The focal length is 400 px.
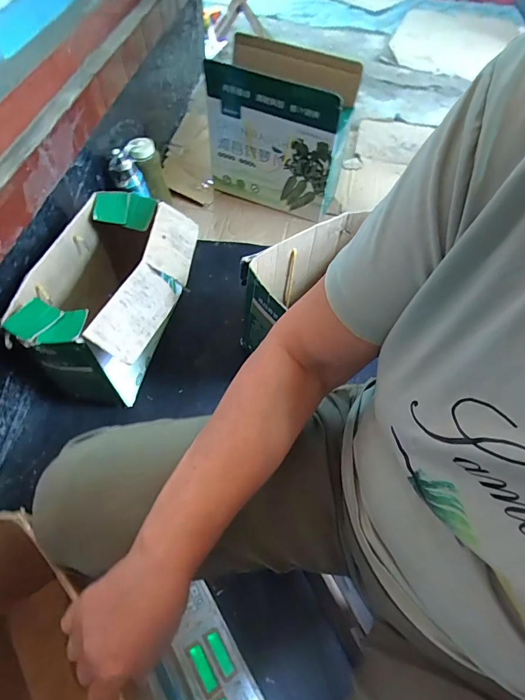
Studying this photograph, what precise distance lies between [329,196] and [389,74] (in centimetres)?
79.8

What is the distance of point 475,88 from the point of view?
206 millimetres

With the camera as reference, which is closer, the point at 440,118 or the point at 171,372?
the point at 171,372

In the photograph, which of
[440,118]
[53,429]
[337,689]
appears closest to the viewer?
[337,689]

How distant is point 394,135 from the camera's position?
4.462 ft

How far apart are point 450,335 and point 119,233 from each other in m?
0.74

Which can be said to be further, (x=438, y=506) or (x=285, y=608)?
(x=285, y=608)

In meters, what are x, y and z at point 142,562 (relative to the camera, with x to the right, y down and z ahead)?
(-0.096, 0.170, 0.323)

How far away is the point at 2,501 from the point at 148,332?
396 millimetres

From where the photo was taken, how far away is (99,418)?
82.6cm

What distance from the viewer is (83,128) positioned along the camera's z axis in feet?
2.54

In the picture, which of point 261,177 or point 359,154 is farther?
point 359,154

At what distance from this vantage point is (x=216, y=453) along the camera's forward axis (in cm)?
34.0

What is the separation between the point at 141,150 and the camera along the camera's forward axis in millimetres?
1014

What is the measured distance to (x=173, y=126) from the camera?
136.2 cm

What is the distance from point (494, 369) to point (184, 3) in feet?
5.43

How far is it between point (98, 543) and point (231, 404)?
6.46 inches

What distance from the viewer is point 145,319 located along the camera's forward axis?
2.310 feet

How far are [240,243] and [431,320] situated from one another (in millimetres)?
928

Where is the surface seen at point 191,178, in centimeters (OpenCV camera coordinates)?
(-21.3, -51.8, 121.4)

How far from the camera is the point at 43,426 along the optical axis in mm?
798

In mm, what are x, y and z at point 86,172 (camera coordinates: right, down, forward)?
(-381, -385, 872)

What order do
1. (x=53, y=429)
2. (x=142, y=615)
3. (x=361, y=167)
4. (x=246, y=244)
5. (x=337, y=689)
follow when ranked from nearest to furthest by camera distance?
1. (x=142, y=615)
2. (x=337, y=689)
3. (x=53, y=429)
4. (x=246, y=244)
5. (x=361, y=167)
